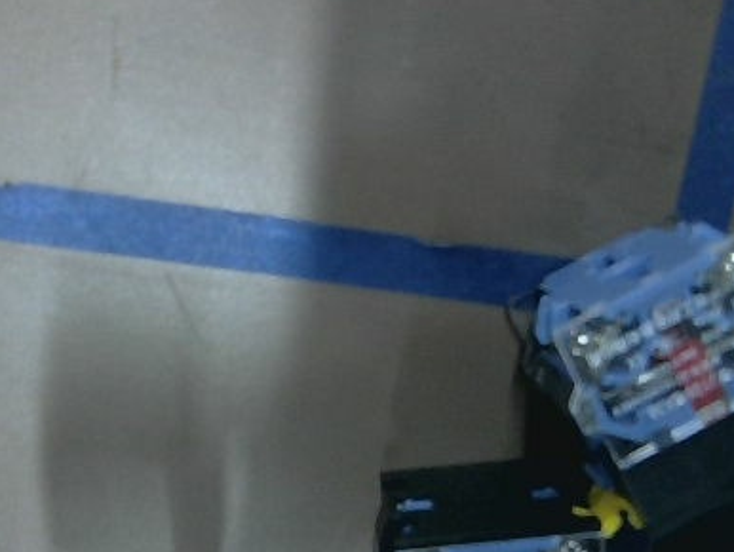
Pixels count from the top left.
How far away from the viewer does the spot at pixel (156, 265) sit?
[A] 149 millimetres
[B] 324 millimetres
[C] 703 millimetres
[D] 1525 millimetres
A

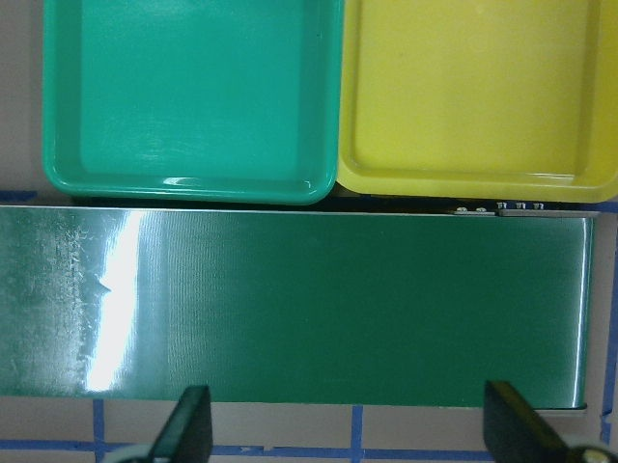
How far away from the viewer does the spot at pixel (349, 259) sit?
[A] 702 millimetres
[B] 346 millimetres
B

